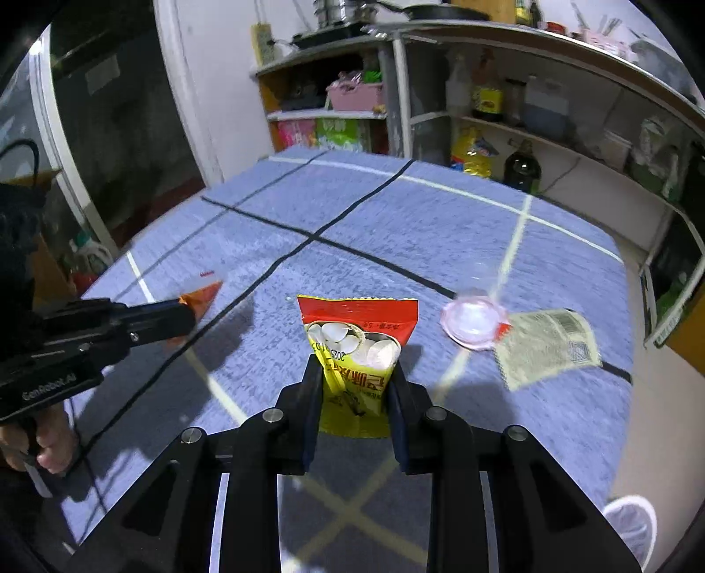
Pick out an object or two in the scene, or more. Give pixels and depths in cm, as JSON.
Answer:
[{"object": "yellow snack bag", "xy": [357, 344], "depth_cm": 10.5}, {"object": "blue grid-lined tablecloth", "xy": [440, 229], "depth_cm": 24.1}]

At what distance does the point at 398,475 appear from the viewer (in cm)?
11.4

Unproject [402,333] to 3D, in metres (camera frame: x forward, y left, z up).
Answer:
(0.105, -0.020, -0.014)

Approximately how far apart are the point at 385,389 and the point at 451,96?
104.4 centimetres

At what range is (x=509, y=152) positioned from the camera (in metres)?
0.805

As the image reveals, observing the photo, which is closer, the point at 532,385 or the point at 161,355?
the point at 532,385

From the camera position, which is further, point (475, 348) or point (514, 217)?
point (514, 217)

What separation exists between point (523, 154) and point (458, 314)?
0.978m

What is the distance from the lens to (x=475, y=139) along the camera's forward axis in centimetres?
84.4

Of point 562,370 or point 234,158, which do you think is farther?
point 234,158

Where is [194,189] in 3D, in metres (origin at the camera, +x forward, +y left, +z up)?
(1.734, 1.215, 0.831)

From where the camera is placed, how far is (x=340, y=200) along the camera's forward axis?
0.300 meters

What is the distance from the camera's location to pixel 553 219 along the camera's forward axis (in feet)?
0.773

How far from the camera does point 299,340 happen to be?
0.179 metres

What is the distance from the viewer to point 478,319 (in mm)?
168

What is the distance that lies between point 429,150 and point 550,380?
1036 millimetres

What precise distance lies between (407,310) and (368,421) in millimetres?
49

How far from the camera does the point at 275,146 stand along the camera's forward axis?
1.163 meters
